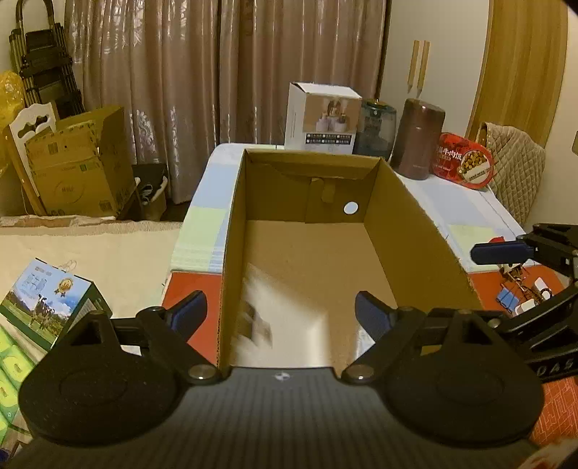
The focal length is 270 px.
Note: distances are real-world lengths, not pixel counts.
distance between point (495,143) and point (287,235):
75.3cm
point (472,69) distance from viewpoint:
58.2cm
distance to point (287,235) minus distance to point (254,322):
12.3cm
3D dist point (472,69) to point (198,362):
97.8cm
